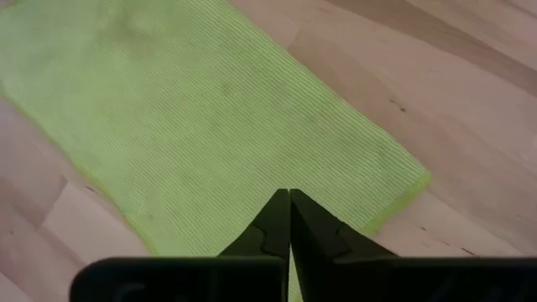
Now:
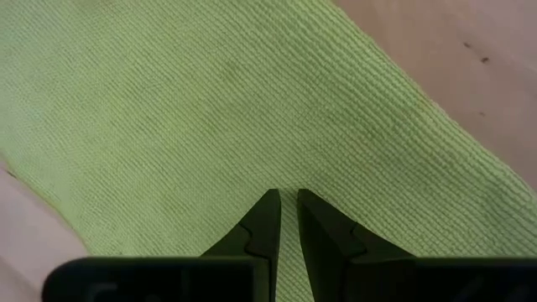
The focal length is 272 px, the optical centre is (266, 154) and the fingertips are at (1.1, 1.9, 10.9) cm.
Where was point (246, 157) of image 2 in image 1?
[237, 142]
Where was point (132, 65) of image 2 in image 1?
[163, 90]
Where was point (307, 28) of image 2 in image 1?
[268, 62]
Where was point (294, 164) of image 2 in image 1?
[267, 143]
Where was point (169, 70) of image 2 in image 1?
[186, 91]
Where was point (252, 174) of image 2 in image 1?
[242, 152]
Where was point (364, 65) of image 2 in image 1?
[300, 79]
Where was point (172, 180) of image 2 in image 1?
[189, 161]
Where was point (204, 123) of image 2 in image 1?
[209, 122]
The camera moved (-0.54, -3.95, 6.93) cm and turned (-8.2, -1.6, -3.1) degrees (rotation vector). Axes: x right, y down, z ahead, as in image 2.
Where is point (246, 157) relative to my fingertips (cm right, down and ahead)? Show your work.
Same point in image 1: (237, 142)
Lens distortion: small
Without the rotation = (237, 142) rotated by (8.2, 1.6, 3.1) degrees = (246, 101)
Disparity in y = 101 - 157 = -56 px
Pixels from centre = 101 - 154 = -53 px
Depth = (focal length * move down - pixels from centre * move ahead) / disparity = (272 * (-3.95) - (-53) * 6.93) / (-56) = (-1074.4 - (-367.29)) / (-56) = -707.11 / (-56) = 12.6 cm
Right of the camera = (x - centre x) * depth / focal length = (246 - 266) * 12.6 / 272 = -0.9 cm
Down from the camera = (y - centre y) * depth / focal length = (157 - 154) * 12.6 / 272 = 0.1 cm
From the fingertips = (right, down, depth) - fingertips = (-0.9, 0.1, 12.6) - (1.1, 1.9, 10.9) = (-2.0, -1.8, 1.7) cm
Would closing now pinch that exact spot? no
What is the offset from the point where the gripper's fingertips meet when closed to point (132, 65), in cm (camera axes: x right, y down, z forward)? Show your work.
Same point in image 1: (163, 90)
Lens distortion: small
Without the rotation = (163, 90) rotated by (8.2, 1.6, 3.1) degrees = (172, 42)
Disparity in x = 172 - 132 = 40 px
Pixels from centre = 172 - 266 = -94 px
Depth = (focal length * move right - pixels from centre * move ahead) / disparity = (272 * (-0.54) - (-94) * 6.93) / 40 = (-146.88 - (-651.42)) / 40 = 504.54 / 40 = 12.6 cm
Right of the camera = (x - centre x) * depth / focal length = (132 - 266) * 12.6 / 272 = -6.2 cm
Down from the camera = (y - centre y) * depth / focal length = (65 - 154) * 12.6 / 272 = -4.1 cm
From the fingertips = (right, down, depth) - fingertips = (-6.2, -4.1, 12.6) - (1.1, 1.9, 10.9) = (-7.3, -6.0, 1.7) cm
Would closing now pinch that exact spot? no
